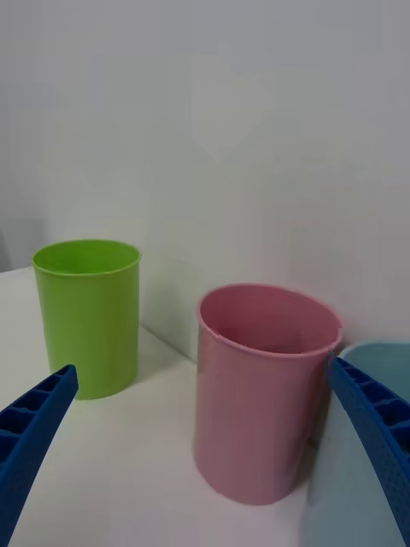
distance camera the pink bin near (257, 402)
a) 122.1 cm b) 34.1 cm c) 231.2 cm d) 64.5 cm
b
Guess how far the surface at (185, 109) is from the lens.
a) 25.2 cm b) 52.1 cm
b
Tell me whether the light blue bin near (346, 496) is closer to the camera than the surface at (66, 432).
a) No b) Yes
b
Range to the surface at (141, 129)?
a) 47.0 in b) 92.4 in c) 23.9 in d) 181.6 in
c
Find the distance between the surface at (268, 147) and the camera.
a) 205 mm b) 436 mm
b
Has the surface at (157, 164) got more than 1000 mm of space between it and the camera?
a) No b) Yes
a
